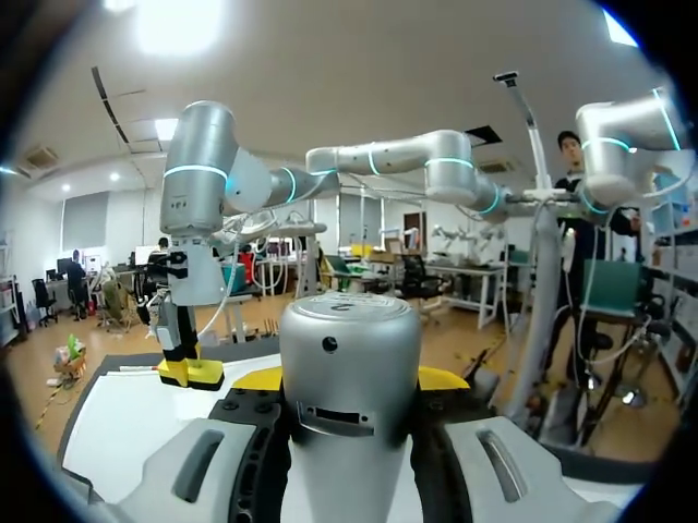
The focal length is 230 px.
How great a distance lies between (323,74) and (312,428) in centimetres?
240.9

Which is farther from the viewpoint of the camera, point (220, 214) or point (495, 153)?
point (495, 153)

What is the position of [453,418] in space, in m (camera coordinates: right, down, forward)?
(0.032, 0.048, 0.058)

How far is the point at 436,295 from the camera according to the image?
3.105 m

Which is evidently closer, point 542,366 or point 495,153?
point 542,366

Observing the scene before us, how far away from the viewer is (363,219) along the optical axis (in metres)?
4.912

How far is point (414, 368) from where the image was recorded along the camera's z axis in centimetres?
7.5

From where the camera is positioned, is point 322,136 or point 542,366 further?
point 322,136

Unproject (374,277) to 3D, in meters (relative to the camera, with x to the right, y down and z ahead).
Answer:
(0.188, 0.072, 2.187)

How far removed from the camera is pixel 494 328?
2.478 m

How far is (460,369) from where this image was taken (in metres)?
1.661

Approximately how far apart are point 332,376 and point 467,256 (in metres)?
3.520

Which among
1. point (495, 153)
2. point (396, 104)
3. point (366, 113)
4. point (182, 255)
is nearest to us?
point (182, 255)

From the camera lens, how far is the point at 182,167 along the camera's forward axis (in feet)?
0.673

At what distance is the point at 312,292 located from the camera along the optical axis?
2232 mm

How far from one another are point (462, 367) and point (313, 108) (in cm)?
307.1

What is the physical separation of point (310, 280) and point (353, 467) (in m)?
2.192

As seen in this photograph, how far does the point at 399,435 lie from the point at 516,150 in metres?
4.061

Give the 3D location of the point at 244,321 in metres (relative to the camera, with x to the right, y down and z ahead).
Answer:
(-1.524, 0.727, 2.895)

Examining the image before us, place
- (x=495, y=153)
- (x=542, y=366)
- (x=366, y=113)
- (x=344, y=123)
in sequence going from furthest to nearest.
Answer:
(x=495, y=153), (x=344, y=123), (x=366, y=113), (x=542, y=366)

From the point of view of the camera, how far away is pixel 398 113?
7.397 feet

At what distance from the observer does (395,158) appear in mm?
540

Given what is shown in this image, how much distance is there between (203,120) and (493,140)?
356.1 centimetres
